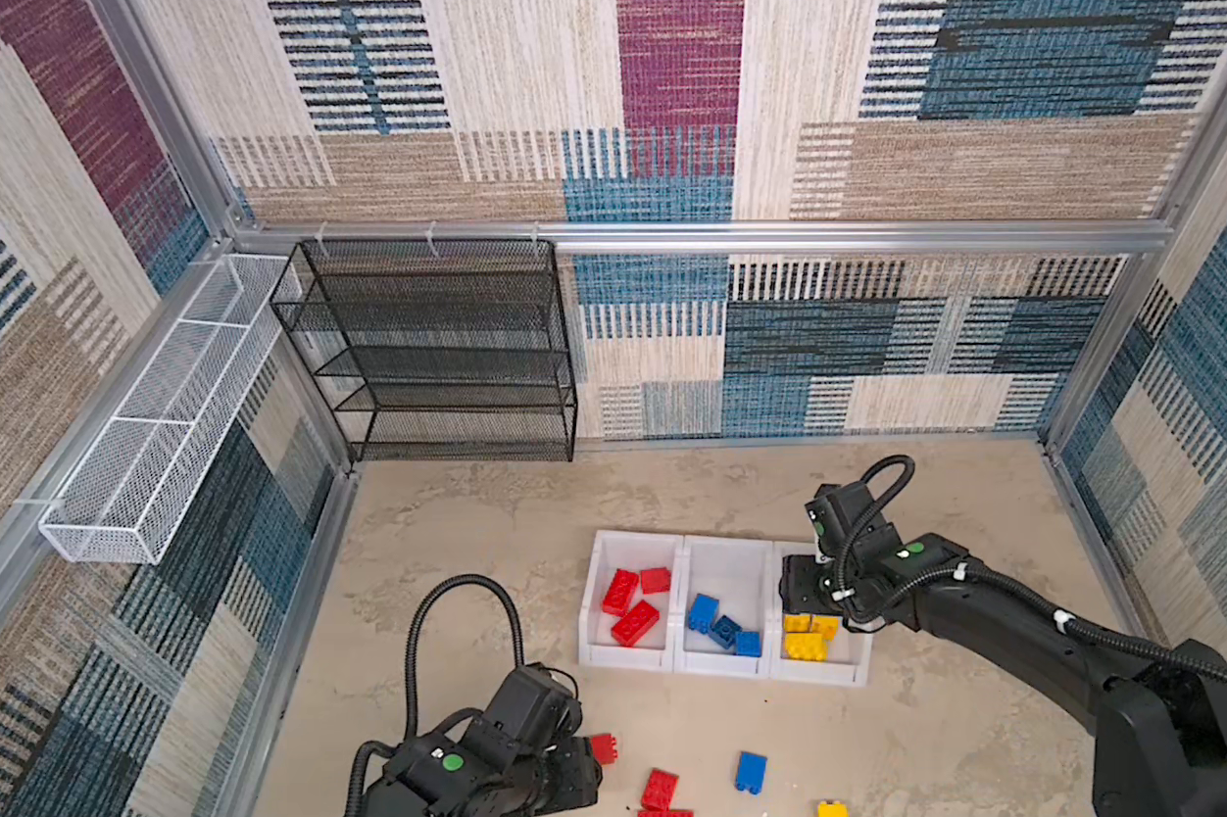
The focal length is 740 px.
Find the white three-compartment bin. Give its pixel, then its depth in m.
(651, 599), 1.020 m
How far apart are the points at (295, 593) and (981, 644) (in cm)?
96.5
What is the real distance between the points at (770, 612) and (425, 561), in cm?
51.1
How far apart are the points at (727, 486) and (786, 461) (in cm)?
10.8
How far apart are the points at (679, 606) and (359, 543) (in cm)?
51.1
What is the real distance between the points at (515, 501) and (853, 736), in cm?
60.2
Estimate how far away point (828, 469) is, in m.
1.19
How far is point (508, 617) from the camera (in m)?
0.74
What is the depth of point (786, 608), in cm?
83.6
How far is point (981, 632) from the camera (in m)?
0.59
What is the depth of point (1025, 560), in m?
1.07
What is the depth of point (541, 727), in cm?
64.9
